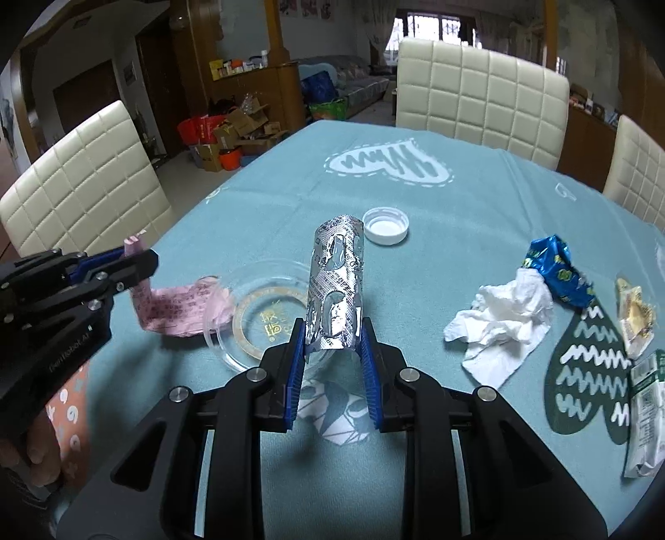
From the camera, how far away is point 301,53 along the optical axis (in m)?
2.749

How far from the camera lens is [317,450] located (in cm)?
11.1

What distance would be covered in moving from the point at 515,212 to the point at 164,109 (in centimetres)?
368.4

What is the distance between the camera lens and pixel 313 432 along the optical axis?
11.9 cm

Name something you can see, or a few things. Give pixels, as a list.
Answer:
- clear glass dish [266, 315]

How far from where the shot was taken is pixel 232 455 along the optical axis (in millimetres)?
45

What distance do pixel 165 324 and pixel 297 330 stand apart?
104mm

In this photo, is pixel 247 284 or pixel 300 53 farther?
pixel 300 53

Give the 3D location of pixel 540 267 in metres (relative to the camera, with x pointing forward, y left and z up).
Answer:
(0.152, -0.163, -0.001)

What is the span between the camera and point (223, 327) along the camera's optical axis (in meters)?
0.155

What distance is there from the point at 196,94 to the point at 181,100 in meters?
0.763

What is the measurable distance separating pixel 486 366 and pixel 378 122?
3151 millimetres

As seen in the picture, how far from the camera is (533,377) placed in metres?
0.118

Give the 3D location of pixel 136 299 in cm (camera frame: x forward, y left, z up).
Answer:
(13.1, 12.7, -2.1)

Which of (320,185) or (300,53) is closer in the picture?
(320,185)

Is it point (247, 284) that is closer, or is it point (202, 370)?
point (202, 370)

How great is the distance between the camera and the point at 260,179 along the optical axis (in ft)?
1.016

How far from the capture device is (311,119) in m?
2.209
